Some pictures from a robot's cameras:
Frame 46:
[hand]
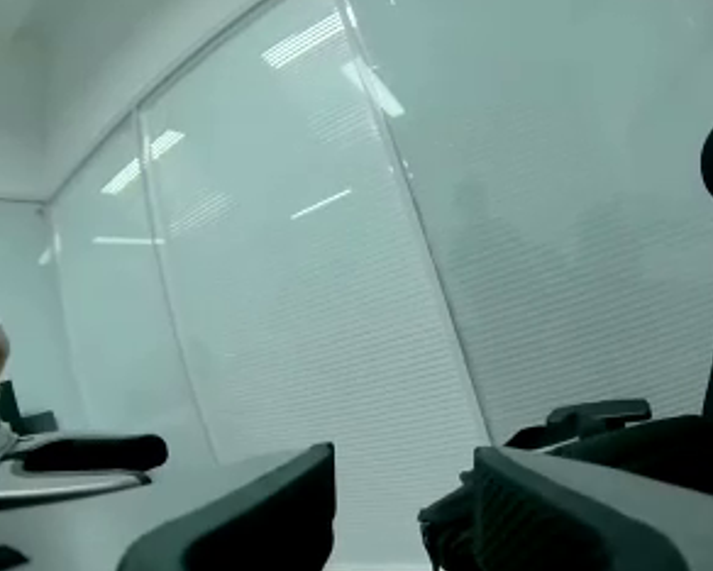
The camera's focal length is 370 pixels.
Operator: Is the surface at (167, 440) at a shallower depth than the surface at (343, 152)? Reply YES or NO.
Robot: NO.
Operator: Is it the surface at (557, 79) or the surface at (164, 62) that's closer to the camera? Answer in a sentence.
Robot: Between the surface at (557, 79) and the surface at (164, 62), the lens is nearest to the surface at (557, 79).
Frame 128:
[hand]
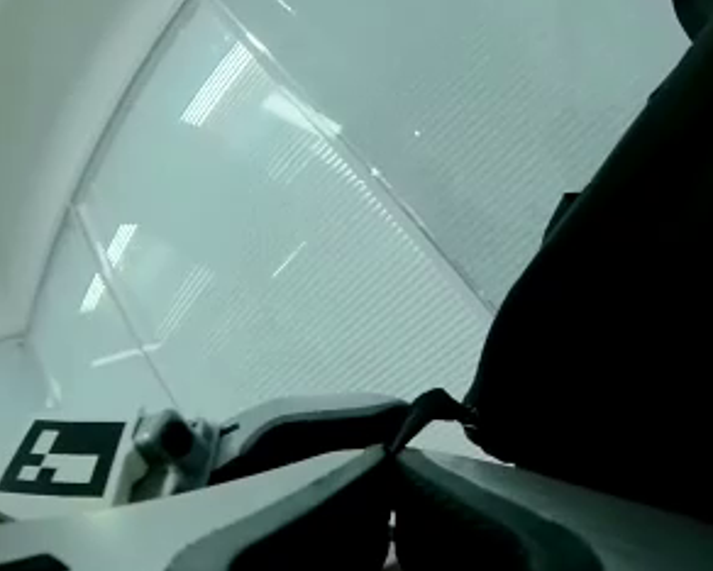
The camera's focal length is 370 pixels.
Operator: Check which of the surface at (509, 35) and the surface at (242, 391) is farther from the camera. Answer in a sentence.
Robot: In this photo, of the surface at (509, 35) and the surface at (242, 391), the more distant one is the surface at (242, 391).
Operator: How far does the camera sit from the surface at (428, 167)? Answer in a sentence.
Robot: The surface at (428, 167) sits 95 cm from the camera.
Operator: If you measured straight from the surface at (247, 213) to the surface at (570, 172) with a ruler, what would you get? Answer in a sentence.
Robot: As the crow flies, the surface at (247, 213) to the surface at (570, 172) is 99 cm.
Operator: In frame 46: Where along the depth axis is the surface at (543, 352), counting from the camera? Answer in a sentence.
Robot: From the look of it, the surface at (543, 352) is 101 cm from the camera.
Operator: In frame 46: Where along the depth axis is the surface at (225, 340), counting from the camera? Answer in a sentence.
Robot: The surface at (225, 340) is at a depth of 154 cm.
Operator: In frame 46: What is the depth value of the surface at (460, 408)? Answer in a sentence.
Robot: From the lens, the surface at (460, 408) is about 114 cm away.
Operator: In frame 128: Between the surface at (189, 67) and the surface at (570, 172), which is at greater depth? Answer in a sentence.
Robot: Comparing how far the surface at (189, 67) and the surface at (570, 172) are from the camera, the farther is the surface at (189, 67).
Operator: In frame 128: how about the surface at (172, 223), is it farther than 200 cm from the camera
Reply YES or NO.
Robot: NO.
